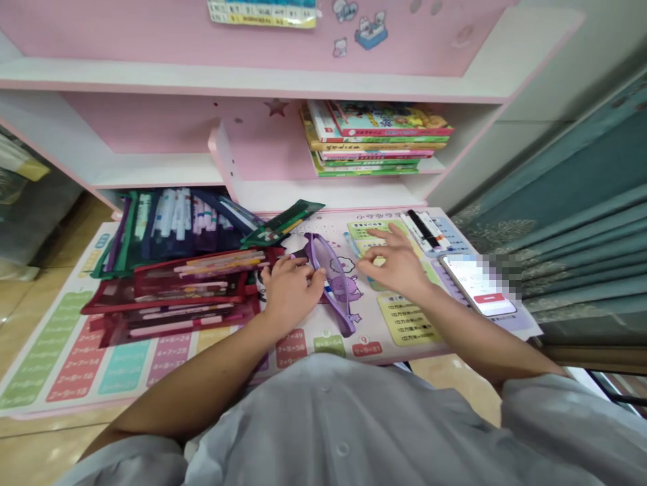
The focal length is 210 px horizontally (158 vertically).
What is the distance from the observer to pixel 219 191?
0.458 meters

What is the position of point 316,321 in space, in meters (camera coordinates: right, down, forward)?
(-0.013, 0.175, 0.350)

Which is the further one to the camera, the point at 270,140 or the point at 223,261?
the point at 270,140

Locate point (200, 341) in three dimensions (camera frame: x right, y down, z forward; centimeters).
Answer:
(-19.1, 20.2, 31.2)

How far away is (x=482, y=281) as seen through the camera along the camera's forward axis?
1.440 feet

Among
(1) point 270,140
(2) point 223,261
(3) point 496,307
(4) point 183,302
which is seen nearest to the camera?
(4) point 183,302

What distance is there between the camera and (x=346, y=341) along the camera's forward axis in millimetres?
339

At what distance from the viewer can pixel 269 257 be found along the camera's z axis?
0.405m

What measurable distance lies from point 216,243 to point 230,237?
4.5 cm

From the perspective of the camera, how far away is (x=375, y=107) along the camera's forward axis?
38.5cm

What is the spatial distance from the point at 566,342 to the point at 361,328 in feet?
4.731

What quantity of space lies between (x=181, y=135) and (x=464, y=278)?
0.678 metres

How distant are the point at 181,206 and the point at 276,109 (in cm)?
32.3

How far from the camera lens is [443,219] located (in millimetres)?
554

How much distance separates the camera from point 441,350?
0.355 metres

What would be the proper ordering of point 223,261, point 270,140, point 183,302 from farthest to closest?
point 270,140 > point 223,261 > point 183,302

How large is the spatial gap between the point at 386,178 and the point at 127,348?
758 mm

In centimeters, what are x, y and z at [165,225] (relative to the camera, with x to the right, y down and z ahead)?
(-28.2, -4.0, 35.4)

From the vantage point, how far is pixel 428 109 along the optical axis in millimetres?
399

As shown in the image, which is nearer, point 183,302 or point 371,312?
point 183,302

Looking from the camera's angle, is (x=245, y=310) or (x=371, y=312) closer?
(x=245, y=310)

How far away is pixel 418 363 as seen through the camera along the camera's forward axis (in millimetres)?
898

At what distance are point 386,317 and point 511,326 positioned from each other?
23.2 cm
